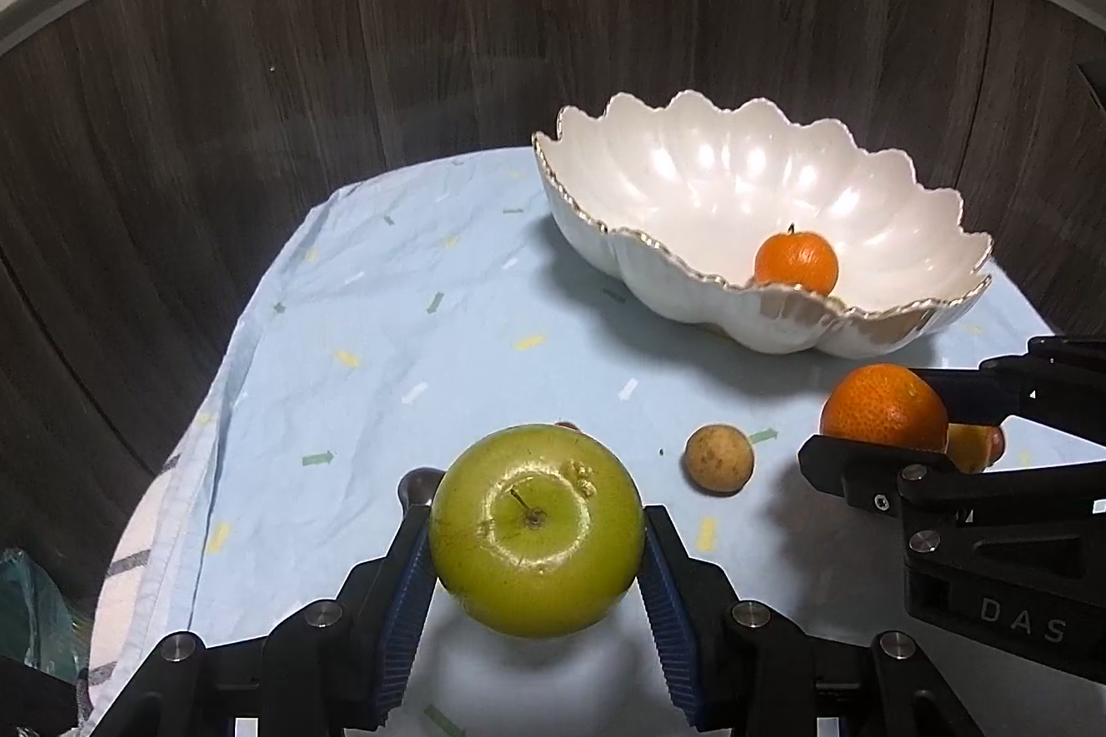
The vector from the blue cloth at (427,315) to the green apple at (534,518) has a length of 0.196m.
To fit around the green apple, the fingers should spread 0.043m.
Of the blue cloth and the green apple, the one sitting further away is the blue cloth.
